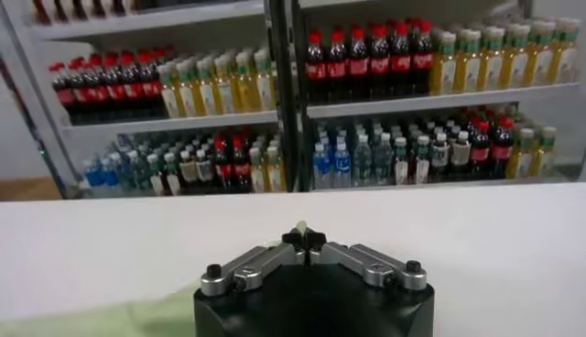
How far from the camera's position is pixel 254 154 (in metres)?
1.184

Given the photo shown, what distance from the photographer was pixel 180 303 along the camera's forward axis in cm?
27.1

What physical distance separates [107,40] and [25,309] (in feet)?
4.697

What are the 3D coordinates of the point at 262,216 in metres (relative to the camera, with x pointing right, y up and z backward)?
(-0.042, -0.055, -0.378)

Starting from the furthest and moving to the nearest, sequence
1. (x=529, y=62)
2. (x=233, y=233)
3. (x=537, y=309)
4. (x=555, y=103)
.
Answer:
(x=555, y=103) → (x=529, y=62) → (x=233, y=233) → (x=537, y=309)

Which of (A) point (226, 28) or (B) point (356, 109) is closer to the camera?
(B) point (356, 109)

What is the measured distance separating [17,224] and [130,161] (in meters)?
0.882

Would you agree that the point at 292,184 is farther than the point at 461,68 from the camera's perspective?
Yes

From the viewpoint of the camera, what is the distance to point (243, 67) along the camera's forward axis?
3.545ft

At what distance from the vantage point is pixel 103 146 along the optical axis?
1525 millimetres

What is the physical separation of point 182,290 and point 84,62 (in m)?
1.275

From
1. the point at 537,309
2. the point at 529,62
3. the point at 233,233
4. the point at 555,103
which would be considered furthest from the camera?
the point at 555,103

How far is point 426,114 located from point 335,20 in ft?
1.760

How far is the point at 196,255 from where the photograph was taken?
326mm

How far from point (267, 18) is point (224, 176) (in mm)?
609

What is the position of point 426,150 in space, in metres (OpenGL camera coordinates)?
(0.471, 0.078, -1.100)

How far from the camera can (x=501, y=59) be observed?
971 mm

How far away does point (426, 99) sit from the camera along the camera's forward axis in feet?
3.329

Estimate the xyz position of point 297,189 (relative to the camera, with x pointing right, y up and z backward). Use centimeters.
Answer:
(0.3, -6.8, -121.7)

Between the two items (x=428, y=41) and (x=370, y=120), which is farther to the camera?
(x=370, y=120)

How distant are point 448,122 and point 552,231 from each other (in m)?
0.980

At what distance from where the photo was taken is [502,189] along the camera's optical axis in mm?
375

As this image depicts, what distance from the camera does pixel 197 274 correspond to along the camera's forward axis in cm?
30.1
